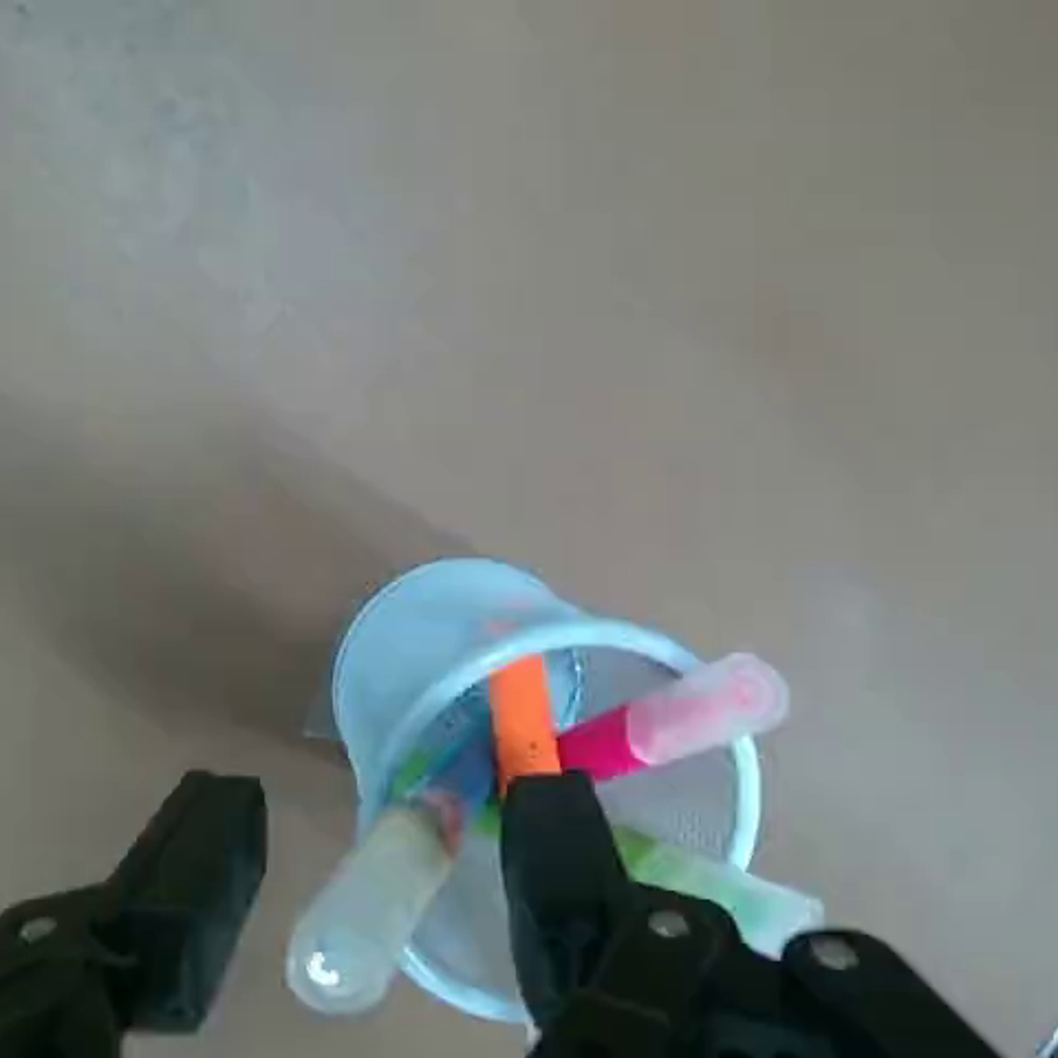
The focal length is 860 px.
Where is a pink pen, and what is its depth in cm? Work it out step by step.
Pixel: (728, 699)
Opposite edges: (660, 687), (684, 754)
Apparent size = √((684 − 660)² + (754 − 687)²) = 71 px
Physical size ≈ 1.3 cm
Depth = focal length × physical size / apparent size = 860 × 1.3 / 71 = 15.7 cm
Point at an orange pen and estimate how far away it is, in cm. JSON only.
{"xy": [521, 710], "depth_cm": 17.4}
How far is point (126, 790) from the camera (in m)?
0.251
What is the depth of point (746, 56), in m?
0.256
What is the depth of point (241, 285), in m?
0.235
